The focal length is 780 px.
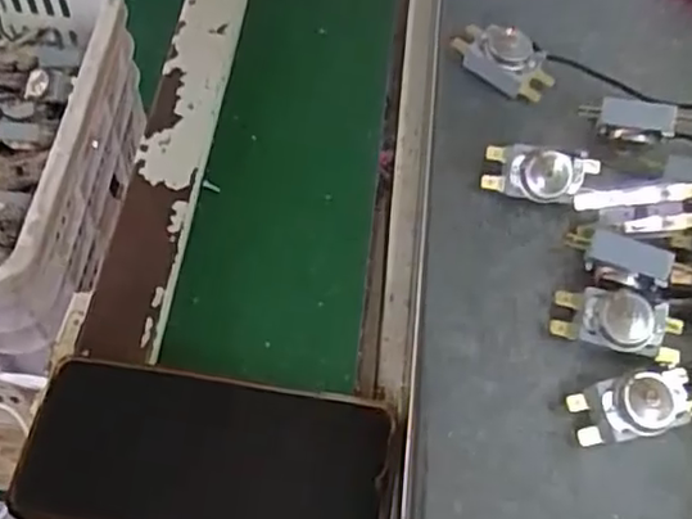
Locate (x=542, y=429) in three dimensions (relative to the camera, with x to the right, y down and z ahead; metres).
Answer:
(0.088, 0.076, 0.349)

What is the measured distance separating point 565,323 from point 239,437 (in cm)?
16.1

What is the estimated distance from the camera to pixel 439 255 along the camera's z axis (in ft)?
1.283

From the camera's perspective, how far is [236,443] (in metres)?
0.359

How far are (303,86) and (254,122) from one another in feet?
0.126

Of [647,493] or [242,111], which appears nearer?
[647,493]

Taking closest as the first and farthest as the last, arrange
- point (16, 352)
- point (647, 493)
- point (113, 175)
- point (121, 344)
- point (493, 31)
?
1. point (647, 493)
2. point (121, 344)
3. point (493, 31)
4. point (16, 352)
5. point (113, 175)

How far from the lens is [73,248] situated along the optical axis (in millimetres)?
666

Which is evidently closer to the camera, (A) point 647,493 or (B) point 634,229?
(A) point 647,493

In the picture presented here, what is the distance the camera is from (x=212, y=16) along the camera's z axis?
1.635 ft

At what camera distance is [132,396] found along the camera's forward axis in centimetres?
36.3

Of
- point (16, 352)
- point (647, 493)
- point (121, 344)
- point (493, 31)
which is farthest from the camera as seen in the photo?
point (16, 352)

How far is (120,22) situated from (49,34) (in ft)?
0.286

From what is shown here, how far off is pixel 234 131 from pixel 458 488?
244mm

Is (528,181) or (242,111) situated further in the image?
(242,111)

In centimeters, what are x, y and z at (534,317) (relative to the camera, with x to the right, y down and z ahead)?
(9.1, 2.8, 37.6)

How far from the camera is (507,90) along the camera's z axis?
44.3cm

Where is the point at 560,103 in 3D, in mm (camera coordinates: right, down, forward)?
(122, -89, 442)

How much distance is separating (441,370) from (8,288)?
0.350 m

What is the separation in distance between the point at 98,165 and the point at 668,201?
19.30 inches

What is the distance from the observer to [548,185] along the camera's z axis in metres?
0.392

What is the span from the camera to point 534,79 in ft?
1.441

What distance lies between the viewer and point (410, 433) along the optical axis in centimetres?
34.9
